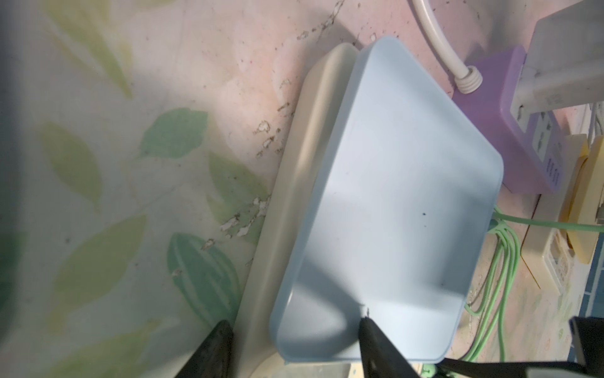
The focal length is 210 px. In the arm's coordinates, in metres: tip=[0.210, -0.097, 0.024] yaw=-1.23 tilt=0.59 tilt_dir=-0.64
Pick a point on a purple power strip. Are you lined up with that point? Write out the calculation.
Purple power strip: pixel (531, 150)
Spot straight below the gripper: (295, 322)
Offset right in the picture ≈ 0.198 m
Offset up in the picture ≈ 0.075 m
Picture right, in the arm's axes = (cos(yaw), sin(yaw)) = (cos(-1.23), sin(-1.23)) = (0.334, -0.942)
Picture up, in the arm's axes = (-sin(yaw), cos(yaw)) = (0.942, 0.334)
Move = offset right × picture right + offset up × picture up = 0.198 × (0.334, -0.942) + 0.075 × (0.942, 0.334) = (0.137, -0.161) m
Target = tip + move = (0.210, -0.097) + (0.137, -0.161) = (0.347, -0.258) m
Distance to move = √(0.137² + (-0.161)²) = 0.211 m
Lined up (within 0.02 m)? 0.211 ≥ 0.02, so no
